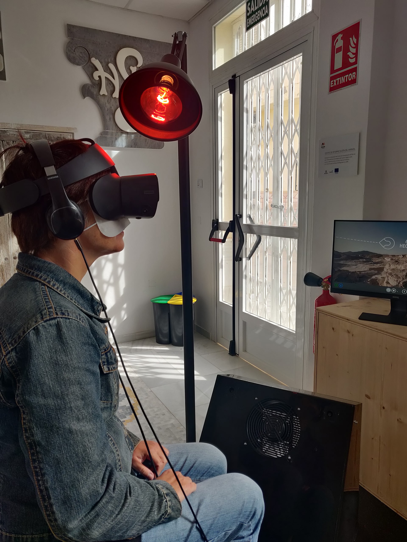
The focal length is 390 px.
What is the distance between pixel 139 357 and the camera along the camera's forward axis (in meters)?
3.57

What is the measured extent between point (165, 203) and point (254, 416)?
2.98 meters

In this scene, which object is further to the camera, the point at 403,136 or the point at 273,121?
the point at 273,121

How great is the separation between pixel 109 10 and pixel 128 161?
4.24 feet

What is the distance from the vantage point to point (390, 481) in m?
1.64

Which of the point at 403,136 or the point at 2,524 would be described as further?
the point at 403,136

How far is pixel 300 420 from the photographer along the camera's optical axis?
1.22 metres

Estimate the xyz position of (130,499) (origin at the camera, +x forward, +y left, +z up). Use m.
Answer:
(0.77, 0.14, -0.45)

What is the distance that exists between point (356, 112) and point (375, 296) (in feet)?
3.37

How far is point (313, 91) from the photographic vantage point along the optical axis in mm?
2406

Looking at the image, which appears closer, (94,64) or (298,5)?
(298,5)

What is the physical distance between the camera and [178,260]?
4.14 meters

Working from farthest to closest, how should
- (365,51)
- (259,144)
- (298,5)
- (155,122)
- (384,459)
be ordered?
(259,144) > (298,5) > (365,51) > (384,459) > (155,122)

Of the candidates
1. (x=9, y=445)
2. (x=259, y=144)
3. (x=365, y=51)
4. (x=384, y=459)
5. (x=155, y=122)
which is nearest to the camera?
(x=9, y=445)

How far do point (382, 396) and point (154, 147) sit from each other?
3010 millimetres

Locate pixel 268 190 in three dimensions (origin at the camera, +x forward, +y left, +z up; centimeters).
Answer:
(295, -49, 61)

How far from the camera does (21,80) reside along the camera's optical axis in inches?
126

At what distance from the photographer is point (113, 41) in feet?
11.4

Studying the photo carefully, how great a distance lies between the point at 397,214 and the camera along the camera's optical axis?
2080 mm

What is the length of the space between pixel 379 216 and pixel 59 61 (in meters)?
2.88

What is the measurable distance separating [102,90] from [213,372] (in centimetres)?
266

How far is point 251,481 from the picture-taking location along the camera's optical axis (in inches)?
40.6

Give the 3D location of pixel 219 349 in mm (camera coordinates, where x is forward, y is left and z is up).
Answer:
(3732, -155, -746)
